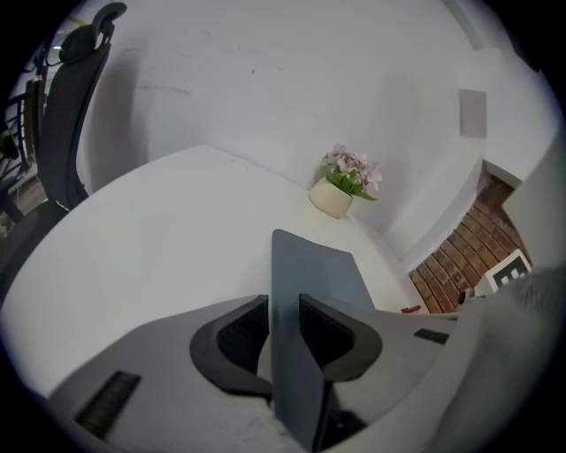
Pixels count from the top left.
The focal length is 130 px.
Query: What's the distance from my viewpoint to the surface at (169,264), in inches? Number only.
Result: 4
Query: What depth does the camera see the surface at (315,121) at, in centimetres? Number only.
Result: 35
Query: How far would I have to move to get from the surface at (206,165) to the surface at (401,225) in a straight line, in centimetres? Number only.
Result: 86
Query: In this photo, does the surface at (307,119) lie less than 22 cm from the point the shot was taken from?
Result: No
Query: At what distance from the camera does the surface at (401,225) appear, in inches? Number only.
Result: 22
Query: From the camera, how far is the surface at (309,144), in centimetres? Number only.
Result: 39
